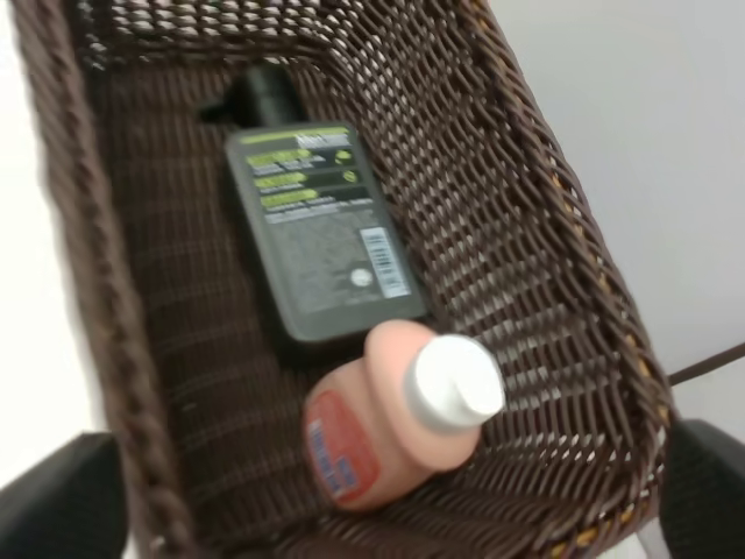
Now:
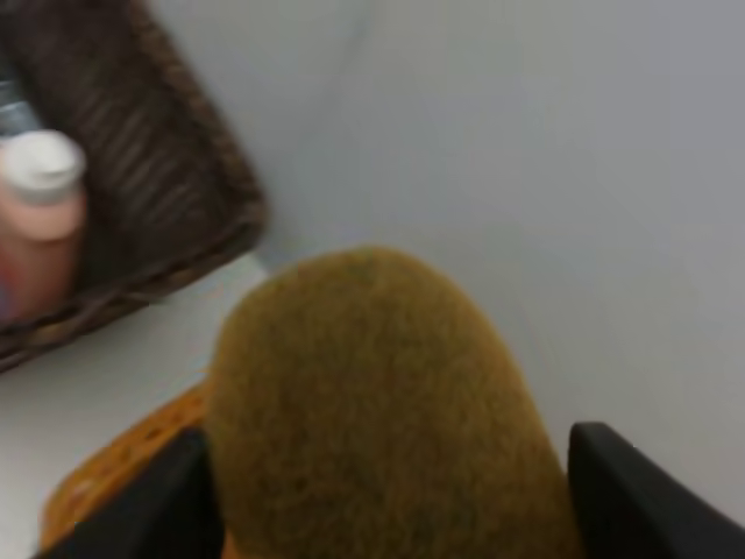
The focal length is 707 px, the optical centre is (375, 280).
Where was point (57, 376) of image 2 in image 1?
out of view
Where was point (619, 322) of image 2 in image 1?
out of view
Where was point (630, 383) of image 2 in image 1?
out of view
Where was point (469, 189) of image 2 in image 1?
out of view
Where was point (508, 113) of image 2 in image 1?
out of view
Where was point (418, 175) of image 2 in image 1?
out of view
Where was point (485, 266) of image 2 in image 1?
out of view
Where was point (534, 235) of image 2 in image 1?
out of view
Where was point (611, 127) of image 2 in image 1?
out of view
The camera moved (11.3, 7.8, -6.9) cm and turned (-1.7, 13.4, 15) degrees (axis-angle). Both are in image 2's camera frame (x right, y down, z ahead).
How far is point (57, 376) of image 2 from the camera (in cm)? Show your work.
Match in image 1: out of view, so can't triangulate
Estimated depth ≈ 35.6 cm
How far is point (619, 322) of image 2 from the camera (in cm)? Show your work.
Match in image 1: out of view, so can't triangulate
Estimated depth ≈ 31.7 cm
